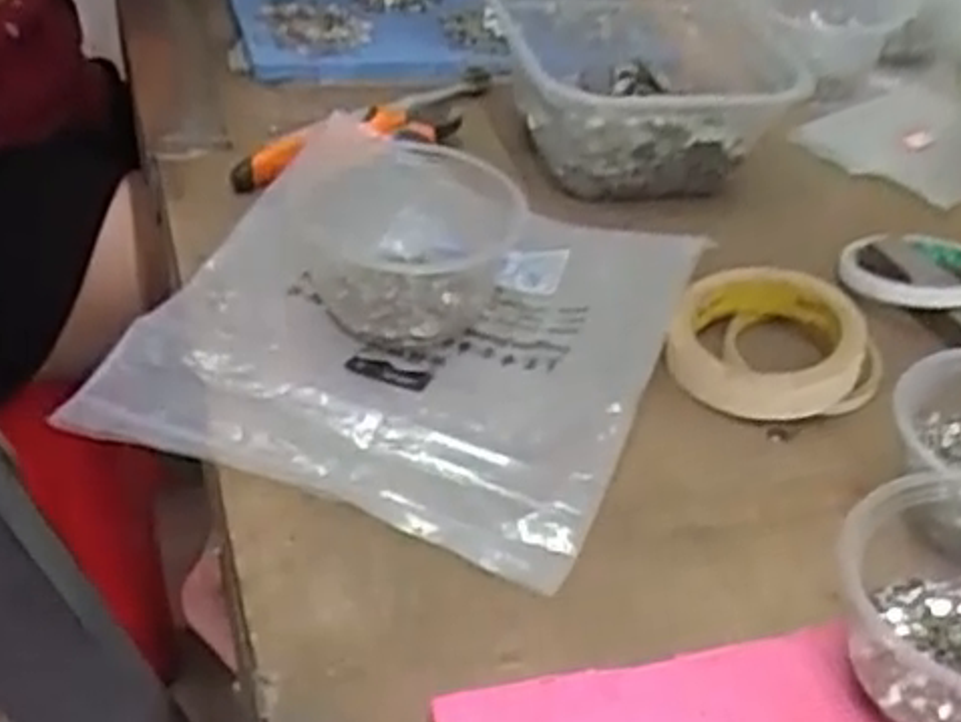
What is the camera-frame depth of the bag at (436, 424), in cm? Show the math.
Opposite edges: (131, 327), (606, 492)
Physical span parallel to the image plane ≈ 25.2 cm
Span in pixels = √((606 − 131)² + (492 − 327)²) = 503 px
Focal length ≈ 1230 px
Depth = focal length × physical span / span in pixels = 1230 × 25.2 / 503 = 61.6 cm
